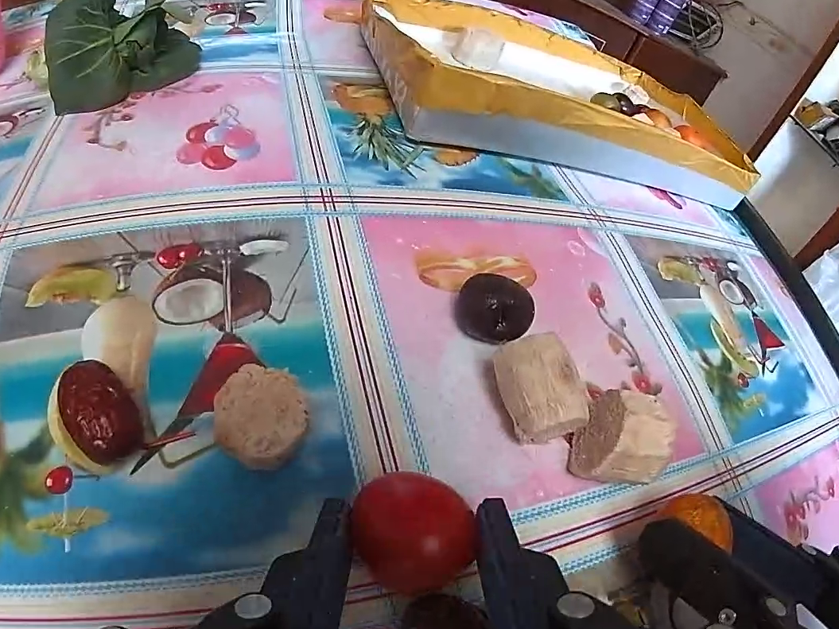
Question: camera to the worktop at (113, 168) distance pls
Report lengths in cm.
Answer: 17.5 centimeters.

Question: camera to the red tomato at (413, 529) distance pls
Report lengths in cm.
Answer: 10.7 centimeters.

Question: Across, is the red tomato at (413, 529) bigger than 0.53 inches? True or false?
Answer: True.

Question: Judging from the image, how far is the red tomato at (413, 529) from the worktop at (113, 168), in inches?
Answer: 7.9 inches.

